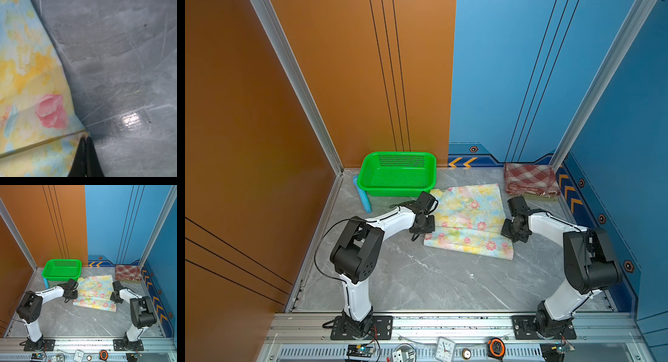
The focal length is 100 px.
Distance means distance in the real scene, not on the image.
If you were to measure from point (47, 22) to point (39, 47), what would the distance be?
2.1 centimetres

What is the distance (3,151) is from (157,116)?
162mm

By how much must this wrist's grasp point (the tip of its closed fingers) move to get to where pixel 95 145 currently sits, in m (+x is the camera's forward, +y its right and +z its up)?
(0.009, 0.011, -0.008)

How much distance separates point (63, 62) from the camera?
91mm

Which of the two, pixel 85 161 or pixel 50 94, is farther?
pixel 50 94

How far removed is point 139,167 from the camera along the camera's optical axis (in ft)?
0.350

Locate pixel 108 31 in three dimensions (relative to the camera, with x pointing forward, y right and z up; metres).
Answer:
(0.084, 0.017, 0.046)

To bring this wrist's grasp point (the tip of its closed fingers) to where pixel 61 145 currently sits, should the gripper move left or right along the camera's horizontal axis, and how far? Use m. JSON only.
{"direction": "left", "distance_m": 0.024}

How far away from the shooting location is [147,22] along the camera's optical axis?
0.081m

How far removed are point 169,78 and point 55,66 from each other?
0.333ft

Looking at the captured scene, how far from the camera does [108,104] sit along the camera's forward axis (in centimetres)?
9.6

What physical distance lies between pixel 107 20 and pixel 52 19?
4.7 cm

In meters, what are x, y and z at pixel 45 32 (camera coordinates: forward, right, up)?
(0.085, -0.038, 0.046)

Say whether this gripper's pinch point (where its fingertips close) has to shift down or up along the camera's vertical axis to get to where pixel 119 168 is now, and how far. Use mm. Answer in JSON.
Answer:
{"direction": "down", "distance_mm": 32}

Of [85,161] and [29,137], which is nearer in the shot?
[85,161]

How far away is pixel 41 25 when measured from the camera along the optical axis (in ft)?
0.275

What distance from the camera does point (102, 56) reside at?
0.088m

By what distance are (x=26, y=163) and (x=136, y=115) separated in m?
0.123

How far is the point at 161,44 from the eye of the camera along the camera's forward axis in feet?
0.275

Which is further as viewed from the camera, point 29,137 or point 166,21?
point 29,137

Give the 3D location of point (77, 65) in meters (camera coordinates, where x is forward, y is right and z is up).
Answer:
(0.090, -0.011, 0.020)

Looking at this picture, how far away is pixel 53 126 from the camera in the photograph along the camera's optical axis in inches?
3.86

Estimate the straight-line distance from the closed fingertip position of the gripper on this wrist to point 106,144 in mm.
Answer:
25

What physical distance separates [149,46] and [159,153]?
97 millimetres

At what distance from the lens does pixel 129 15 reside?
0.081 m
